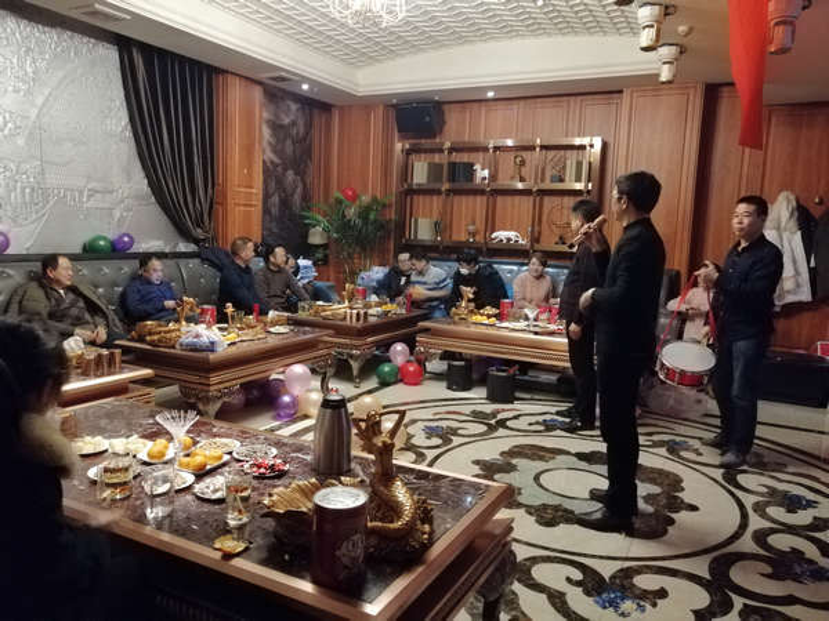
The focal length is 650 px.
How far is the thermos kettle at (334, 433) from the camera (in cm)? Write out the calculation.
Edge pixels: (332, 389), (331, 478)
True size ~ 32.3 cm
Apparent size = sqrt((332 - 331)**2 + (478 - 389)**2) = 89 px
Distance from the camera = focal length * true size / apparent size = 650 * 32.3 / 89 = 235.9 cm
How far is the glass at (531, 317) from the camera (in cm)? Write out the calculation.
Edge pixels: (530, 306), (530, 329)
True size ~ 20.3 cm
Apparent size = 329 - 306 = 23 px
Distance from the camera = focal length * true size / apparent size = 650 * 20.3 / 23 = 573.7 cm
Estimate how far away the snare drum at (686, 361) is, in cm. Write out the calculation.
Edge pixels: (657, 363), (715, 363)
True size ~ 37.6 cm
Apparent size = 715 - 657 = 58 px
Distance from the camera = focal length * true size / apparent size = 650 * 37.6 / 58 = 421.4 cm
